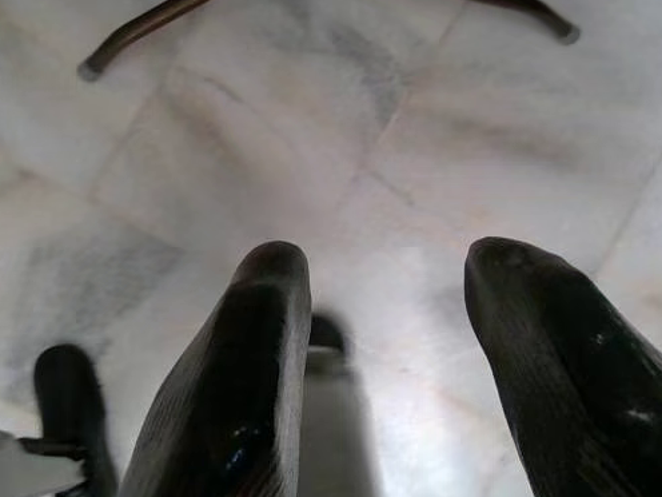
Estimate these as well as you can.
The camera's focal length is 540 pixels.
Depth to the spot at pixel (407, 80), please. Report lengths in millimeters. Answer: 688 mm
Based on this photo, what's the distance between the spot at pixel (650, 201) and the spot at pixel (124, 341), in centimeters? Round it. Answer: 69 cm
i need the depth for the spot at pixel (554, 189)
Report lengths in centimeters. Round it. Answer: 69 cm
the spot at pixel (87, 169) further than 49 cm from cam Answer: yes
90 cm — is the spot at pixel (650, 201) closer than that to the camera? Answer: yes
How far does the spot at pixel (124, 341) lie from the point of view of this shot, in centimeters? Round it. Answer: 65 cm
